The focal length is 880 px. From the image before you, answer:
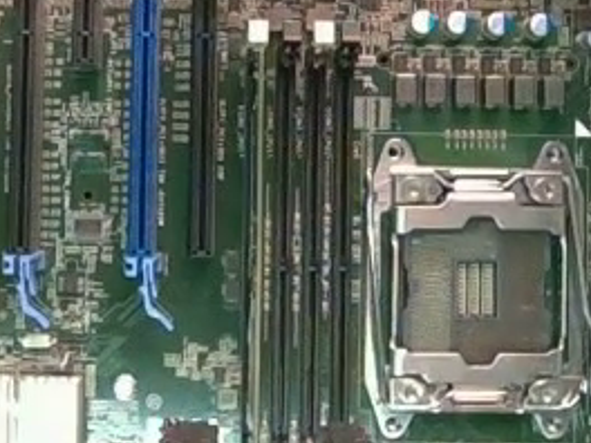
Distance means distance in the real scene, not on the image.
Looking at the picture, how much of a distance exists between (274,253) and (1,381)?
4.06 inches

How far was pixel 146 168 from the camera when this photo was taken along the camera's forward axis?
11.73 inches

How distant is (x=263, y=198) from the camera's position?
0.31 metres

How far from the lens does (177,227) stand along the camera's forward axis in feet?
1.01

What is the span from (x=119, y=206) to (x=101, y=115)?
33 millimetres

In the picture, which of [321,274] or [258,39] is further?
[321,274]

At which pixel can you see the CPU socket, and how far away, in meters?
(480, 283), 0.318 meters

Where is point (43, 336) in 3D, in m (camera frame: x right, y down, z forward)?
(-0.087, 0.040, 0.306)

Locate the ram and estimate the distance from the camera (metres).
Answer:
[258, 240], 0.308 metres

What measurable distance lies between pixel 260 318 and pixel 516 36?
0.13m

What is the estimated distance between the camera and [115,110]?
0.30 metres

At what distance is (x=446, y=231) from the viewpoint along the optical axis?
0.31 m

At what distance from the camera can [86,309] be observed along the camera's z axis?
0.31 meters

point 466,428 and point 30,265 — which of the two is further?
point 466,428

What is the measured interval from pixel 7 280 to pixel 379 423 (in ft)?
0.46

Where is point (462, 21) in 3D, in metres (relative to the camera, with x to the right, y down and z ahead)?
(0.057, -0.069, 0.304)

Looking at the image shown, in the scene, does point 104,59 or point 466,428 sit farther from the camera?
point 466,428

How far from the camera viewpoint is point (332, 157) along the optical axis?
1.019 ft

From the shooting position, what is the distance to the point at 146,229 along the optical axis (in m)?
0.30
